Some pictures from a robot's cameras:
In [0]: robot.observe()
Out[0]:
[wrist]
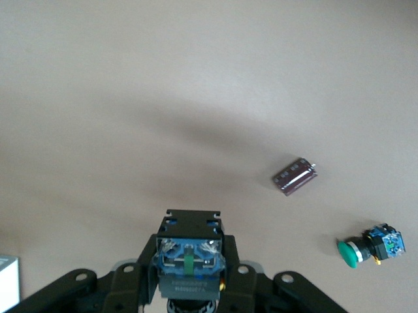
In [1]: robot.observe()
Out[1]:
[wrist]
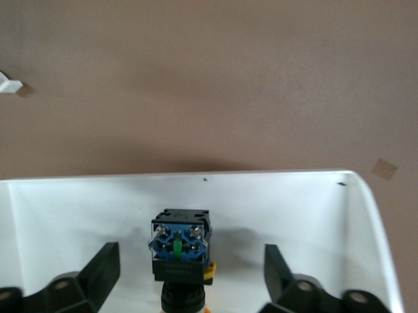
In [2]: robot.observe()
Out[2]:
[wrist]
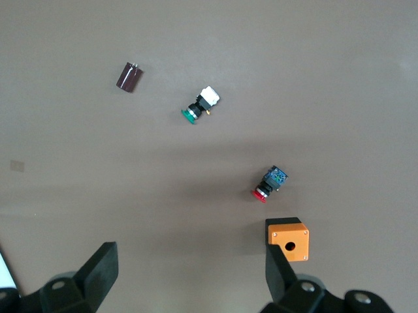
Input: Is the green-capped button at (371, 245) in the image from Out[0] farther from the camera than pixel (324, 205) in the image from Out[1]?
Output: Yes
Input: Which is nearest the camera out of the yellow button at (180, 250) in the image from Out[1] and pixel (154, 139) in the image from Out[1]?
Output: The yellow button at (180, 250) in the image from Out[1]
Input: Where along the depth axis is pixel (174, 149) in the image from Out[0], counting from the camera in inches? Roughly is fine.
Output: 14 inches
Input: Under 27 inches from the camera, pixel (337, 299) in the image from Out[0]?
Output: Yes
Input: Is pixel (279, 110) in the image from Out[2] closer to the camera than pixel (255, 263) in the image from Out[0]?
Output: No
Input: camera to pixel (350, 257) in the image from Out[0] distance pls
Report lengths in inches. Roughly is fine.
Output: 14 inches
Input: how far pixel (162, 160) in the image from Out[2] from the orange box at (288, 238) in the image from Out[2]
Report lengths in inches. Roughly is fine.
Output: 12 inches
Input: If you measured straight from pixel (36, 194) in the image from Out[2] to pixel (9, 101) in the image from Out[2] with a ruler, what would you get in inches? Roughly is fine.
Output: 8 inches
